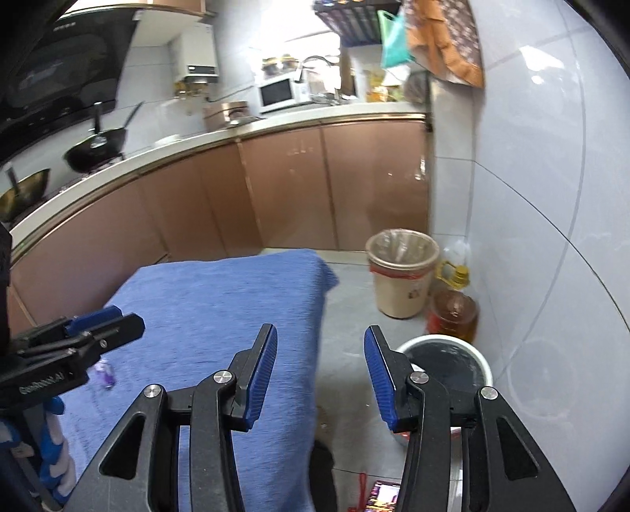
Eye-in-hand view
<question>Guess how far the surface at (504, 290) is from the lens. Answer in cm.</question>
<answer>Maybe 44.7 cm.</answer>
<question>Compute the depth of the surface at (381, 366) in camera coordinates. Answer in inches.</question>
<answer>Roughly 3.5 in from the viewpoint.</answer>
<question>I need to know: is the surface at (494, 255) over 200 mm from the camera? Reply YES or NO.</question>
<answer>YES.</answer>
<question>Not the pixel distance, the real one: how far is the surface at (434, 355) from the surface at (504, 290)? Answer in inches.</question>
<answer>Roughly 9.4 in in a straight line.</answer>
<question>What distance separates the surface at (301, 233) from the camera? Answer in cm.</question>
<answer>Somewhere near 130.5 cm.</answer>
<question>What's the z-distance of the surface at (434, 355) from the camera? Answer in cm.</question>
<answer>It's about 54.0 cm away.</answer>
